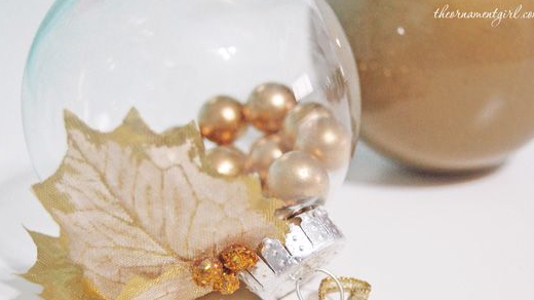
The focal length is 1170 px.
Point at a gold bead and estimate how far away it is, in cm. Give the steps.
Location: (297, 178)
Edge pixels: (267, 175), (328, 181)
Apparent size = √((328 - 267)² + (181 - 175)²) = 61 px
True size ≈ 1.3 cm
Distance = focal length × true size / apparent size = 1170 × 1.3 / 61 = 24.9 cm
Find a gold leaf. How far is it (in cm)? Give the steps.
Location: (140, 219)
Edge pixels: (39, 250), (259, 182)
Apparent size = √((259 - 39)² + (250 - 182)²) = 230 px
True size ≈ 4.7 cm
Distance = focal length × true size / apparent size = 1170 × 4.7 / 230 = 23.9 cm
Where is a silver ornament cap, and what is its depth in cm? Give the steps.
Location: (294, 254)
Edge pixels: (253, 292), (332, 221)
Apparent size = √((332 - 253)² + (292 - 221)²) = 106 px
True size ≈ 2.3 cm
Distance = focal length × true size / apparent size = 1170 × 2.3 / 106 = 25.4 cm
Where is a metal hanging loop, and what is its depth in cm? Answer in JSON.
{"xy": [336, 283], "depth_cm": 25.5}
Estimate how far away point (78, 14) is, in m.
0.263
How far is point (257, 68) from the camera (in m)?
0.267
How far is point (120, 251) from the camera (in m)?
0.243
